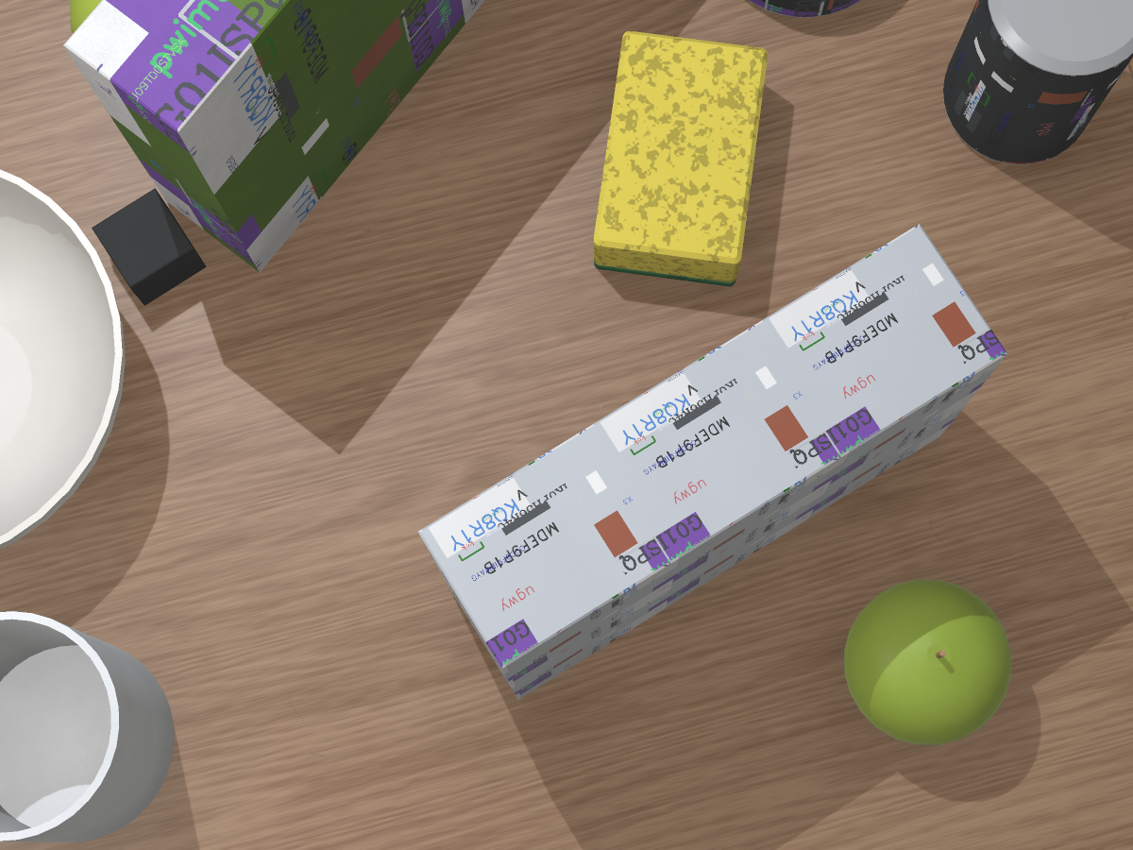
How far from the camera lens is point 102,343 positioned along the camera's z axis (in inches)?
36.82

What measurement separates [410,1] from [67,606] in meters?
0.29

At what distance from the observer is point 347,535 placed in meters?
0.95

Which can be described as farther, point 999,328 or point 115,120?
point 999,328

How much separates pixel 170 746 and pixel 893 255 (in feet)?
1.20

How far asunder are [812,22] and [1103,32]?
0.546ft

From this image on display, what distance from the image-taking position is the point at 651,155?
935 millimetres

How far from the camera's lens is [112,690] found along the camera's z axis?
2.712 feet

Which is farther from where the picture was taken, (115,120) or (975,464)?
(975,464)

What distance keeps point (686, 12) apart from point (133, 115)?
283mm

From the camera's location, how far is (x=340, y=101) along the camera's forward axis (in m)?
0.91

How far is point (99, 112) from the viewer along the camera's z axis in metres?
0.98

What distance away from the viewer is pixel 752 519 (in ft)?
2.65

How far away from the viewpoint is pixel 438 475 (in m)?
0.95

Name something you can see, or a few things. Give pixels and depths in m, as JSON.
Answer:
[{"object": "sponge", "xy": [680, 159], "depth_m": 0.935}]

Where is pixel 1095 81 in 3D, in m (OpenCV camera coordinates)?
(0.209, -0.135, 0.870)

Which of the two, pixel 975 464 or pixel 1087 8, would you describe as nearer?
pixel 1087 8

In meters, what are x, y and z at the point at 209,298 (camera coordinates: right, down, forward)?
(-0.157, -0.055, 0.968)
